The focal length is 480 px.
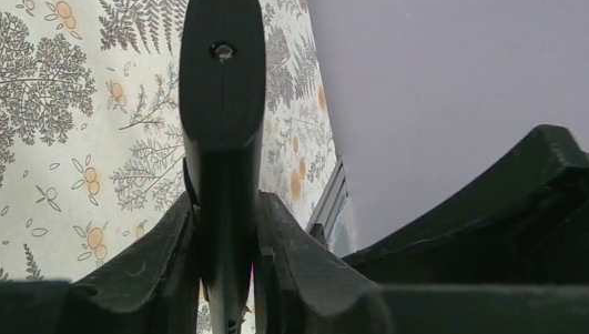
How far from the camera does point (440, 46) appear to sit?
759 mm

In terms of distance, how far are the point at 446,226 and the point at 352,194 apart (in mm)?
714

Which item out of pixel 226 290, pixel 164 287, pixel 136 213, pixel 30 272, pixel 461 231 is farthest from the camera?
pixel 136 213

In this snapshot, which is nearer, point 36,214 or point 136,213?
point 36,214

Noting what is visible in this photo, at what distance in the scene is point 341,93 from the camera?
0.827 meters

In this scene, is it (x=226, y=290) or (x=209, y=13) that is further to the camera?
(x=226, y=290)

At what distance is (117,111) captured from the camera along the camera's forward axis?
11.60 inches

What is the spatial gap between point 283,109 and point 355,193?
0.343m

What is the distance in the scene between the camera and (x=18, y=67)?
22.2 cm

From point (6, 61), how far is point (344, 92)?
65.3cm

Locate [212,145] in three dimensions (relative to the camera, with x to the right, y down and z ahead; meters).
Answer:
(-0.013, -0.003, 0.073)

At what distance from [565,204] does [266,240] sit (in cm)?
12.6

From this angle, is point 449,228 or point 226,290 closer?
point 226,290

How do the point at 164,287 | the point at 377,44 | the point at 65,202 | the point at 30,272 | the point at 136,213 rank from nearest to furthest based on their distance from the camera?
the point at 164,287
the point at 30,272
the point at 65,202
the point at 136,213
the point at 377,44

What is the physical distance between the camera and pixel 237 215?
0.091 meters

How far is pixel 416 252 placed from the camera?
19.1 centimetres

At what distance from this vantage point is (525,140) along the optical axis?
180 millimetres

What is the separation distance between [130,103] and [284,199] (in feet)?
0.988

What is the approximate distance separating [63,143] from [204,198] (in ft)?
0.649

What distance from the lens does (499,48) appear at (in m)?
0.740

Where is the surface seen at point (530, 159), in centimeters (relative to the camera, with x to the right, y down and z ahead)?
(8.1, -0.3, 17.6)

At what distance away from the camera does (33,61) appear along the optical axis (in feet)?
0.761

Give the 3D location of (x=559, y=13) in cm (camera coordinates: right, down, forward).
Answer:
(37.0, -21.7, 70.4)
